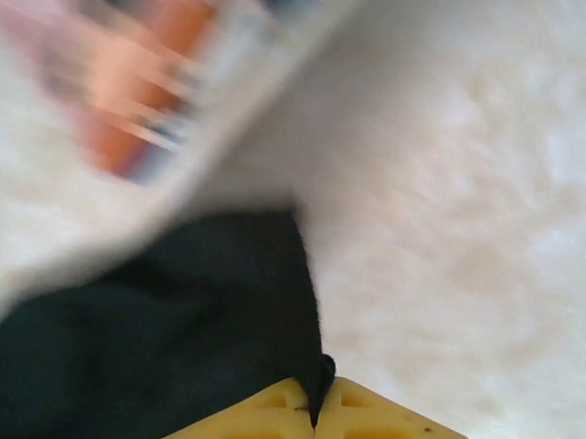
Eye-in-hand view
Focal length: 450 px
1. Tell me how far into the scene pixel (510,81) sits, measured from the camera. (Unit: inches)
~8 inches
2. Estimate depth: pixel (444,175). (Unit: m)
~0.23 meters
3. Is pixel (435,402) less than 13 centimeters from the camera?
no
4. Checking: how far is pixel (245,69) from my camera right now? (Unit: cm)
~28 centimeters
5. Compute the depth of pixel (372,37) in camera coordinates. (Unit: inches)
~9 inches
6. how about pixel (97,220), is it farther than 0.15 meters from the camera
yes
